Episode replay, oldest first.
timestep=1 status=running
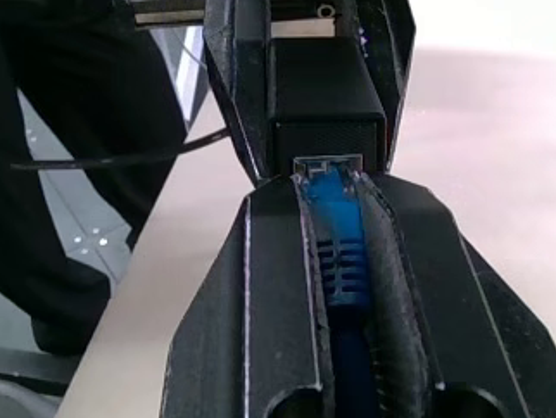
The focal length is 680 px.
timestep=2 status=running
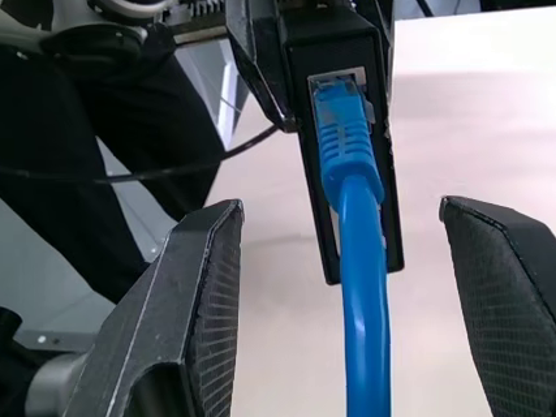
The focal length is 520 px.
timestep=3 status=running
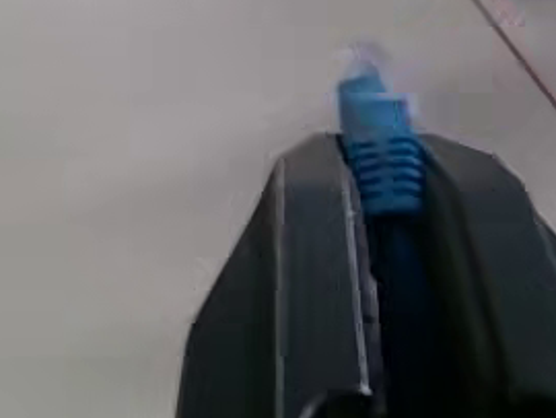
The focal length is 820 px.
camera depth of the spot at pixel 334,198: 0.076 m
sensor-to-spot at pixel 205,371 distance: 0.065 m
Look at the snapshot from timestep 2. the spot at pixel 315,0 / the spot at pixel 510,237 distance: 0.113 m
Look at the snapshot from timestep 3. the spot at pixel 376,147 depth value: 0.085 m
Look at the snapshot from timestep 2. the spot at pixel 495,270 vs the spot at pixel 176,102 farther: the spot at pixel 176,102
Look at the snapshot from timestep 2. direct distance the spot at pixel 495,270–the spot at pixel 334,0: 0.107 m
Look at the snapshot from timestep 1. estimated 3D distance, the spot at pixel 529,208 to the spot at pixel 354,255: 0.289 m
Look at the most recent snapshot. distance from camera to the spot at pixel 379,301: 0.075 m
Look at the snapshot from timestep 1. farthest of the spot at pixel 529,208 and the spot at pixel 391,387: the spot at pixel 529,208
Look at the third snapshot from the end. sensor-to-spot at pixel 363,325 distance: 0.076 m
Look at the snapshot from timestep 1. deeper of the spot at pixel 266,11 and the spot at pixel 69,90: the spot at pixel 69,90
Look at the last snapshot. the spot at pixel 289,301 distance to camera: 0.066 m
